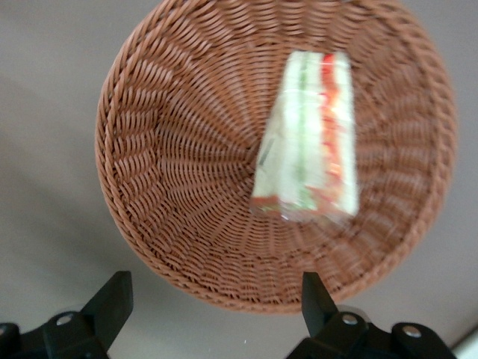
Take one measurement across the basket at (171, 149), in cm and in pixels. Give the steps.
True size ≈ 29.2 cm
Opposite edges: (95, 156), (455, 156)
Apparent size = 455 - 95 = 360 px
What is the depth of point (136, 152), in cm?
27.1
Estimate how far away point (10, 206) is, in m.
0.34
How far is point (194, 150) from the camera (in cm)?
28.3
